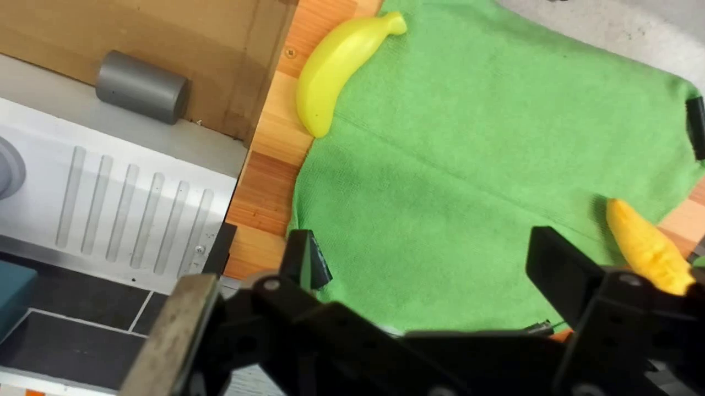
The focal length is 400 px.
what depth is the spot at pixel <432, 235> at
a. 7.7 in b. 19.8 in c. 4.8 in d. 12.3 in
d
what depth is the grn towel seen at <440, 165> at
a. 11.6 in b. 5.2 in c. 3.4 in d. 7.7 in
a
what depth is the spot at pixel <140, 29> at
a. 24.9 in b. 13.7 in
b
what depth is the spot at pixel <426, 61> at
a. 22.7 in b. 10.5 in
b
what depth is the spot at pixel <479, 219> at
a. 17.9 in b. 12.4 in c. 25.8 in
b
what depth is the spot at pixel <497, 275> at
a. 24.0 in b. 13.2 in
b
